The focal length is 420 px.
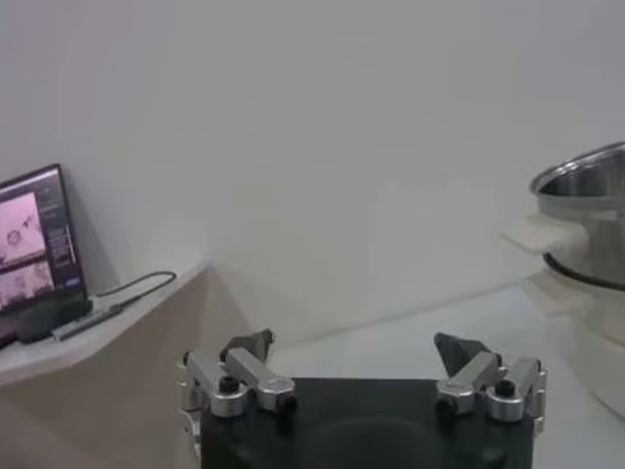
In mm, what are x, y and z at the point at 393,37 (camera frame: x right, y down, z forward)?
(132, -317, 669)

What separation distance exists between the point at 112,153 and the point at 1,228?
0.908 ft

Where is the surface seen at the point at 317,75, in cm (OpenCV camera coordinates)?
(1.0, -26.7, 70.8)

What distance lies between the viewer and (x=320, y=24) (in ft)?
2.265

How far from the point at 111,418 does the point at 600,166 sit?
101.7 centimetres

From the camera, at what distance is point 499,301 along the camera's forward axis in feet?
2.162

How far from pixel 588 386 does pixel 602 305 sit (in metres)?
0.138

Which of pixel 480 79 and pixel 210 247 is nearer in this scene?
pixel 480 79

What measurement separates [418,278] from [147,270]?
52.9cm

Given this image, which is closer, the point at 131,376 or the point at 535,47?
the point at 535,47

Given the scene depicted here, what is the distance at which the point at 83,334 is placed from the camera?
535 millimetres

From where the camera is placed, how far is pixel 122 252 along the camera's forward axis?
0.857m

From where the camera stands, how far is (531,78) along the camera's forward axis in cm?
63.4

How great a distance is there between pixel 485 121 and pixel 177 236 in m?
0.594

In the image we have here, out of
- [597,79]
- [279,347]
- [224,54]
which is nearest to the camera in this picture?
[597,79]

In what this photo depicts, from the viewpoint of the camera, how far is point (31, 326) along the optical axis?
0.584 m

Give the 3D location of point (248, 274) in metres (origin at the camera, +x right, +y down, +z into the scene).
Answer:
(-0.120, 0.077, 0.809)

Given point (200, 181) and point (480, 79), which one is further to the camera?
point (200, 181)

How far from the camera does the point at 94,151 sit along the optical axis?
82.6 cm

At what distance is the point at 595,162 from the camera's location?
0.465 m

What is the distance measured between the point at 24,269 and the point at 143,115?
1.252ft

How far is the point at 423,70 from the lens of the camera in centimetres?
66.9

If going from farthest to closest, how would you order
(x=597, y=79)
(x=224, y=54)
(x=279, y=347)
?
(x=279, y=347) > (x=224, y=54) > (x=597, y=79)
